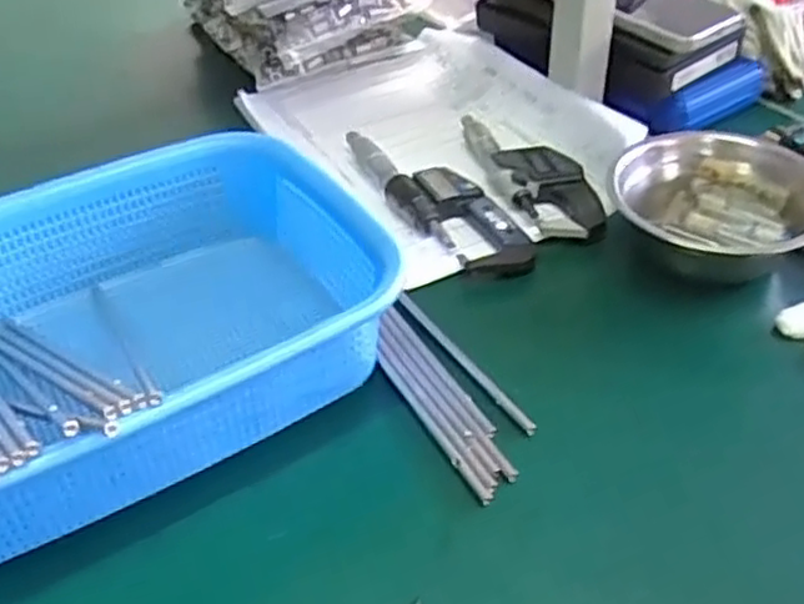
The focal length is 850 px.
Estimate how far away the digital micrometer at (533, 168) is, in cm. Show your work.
Edge pixels: (469, 114), (598, 237)
Actual size ≈ 12.3 cm
Size in pixels = sqrt((598 - 469)^2 + (237 - 114)^2) = 178 px
Distance = focal length * actual size / size in pixels = 850 * 12.3 / 178 = 58.7 cm
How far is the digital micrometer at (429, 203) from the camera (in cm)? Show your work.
Edge pixels: (350, 132), (527, 272)
Actual size ≈ 15.3 cm
Size in pixels = sqrt((527 - 350)^2 + (272 - 132)^2) = 226 px
Distance = focal length * actual size / size in pixels = 850 * 15.3 / 226 = 57.5 cm
